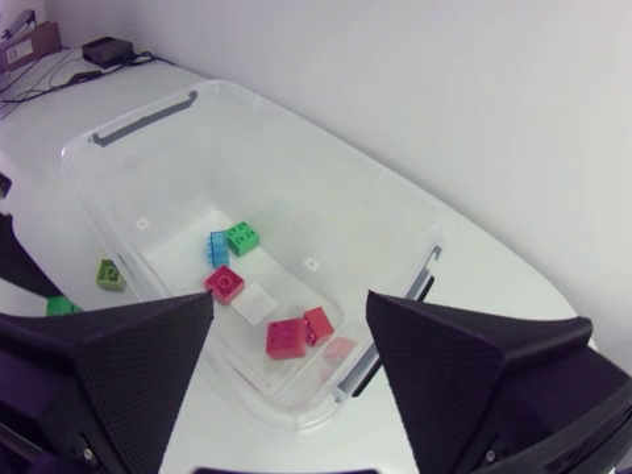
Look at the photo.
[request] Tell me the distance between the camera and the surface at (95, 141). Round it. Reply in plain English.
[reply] About 8 inches from the camera.
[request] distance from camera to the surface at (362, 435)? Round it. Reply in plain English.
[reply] Close to 10 inches.
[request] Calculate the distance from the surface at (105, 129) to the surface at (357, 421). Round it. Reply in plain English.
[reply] Looks like 15 inches.
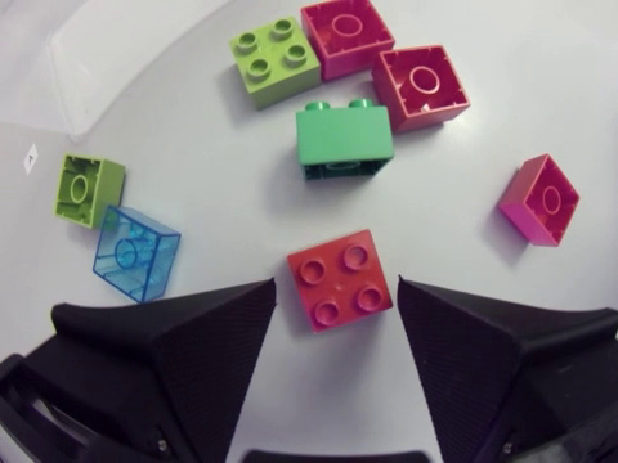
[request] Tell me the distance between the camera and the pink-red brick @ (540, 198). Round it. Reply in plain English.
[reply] About 4 inches from the camera.
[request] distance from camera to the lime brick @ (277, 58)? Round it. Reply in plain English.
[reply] Close to 4 inches.
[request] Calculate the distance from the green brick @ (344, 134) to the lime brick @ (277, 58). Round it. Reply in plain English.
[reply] Looks like 2 inches.
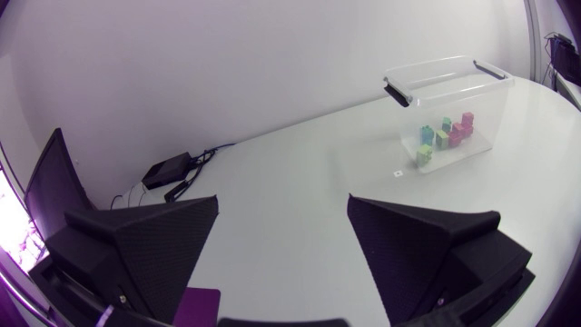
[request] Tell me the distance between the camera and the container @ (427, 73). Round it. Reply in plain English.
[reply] About 14 inches from the camera.
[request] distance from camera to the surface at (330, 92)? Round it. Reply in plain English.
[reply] Close to 27 inches.
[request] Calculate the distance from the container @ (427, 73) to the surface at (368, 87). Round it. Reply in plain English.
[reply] Looks like 12 inches.
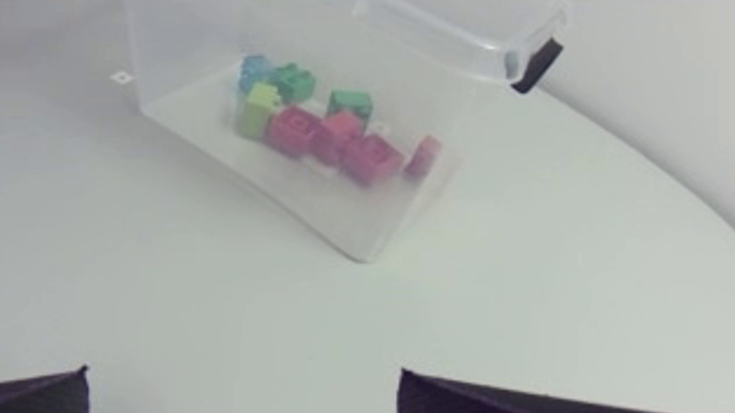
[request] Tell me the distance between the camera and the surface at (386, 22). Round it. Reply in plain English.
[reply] About 8 inches from the camera.
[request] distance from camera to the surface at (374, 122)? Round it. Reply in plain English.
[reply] Close to 10 inches.
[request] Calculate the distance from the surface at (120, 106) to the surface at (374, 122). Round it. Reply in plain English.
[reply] Looks like 10 inches.
